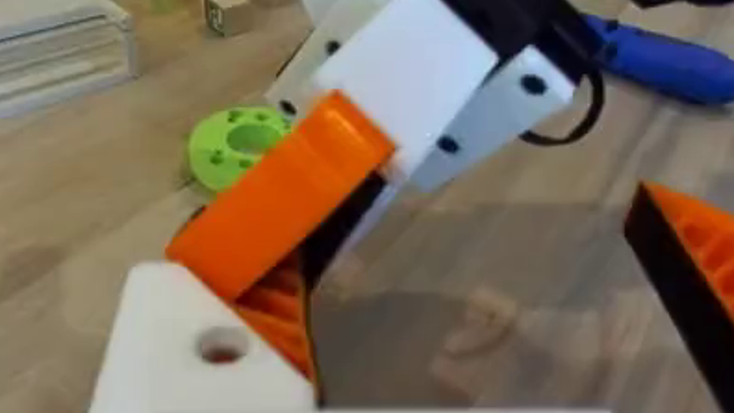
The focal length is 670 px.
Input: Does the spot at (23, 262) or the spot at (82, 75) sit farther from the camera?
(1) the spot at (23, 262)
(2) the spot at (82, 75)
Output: (2) the spot at (82, 75)
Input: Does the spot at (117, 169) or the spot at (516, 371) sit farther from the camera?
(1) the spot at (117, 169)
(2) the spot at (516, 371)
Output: (1) the spot at (117, 169)
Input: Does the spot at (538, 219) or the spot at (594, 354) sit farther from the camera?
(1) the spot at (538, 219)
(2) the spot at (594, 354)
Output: (1) the spot at (538, 219)
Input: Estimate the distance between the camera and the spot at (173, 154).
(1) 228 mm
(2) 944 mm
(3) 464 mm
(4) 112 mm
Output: (3) 464 mm
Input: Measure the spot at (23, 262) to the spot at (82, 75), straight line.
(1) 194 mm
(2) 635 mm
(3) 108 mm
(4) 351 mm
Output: (1) 194 mm
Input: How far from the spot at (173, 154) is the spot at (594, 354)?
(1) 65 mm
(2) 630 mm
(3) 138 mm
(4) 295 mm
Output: (4) 295 mm
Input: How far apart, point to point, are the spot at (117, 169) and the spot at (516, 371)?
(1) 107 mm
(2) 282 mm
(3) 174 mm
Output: (2) 282 mm
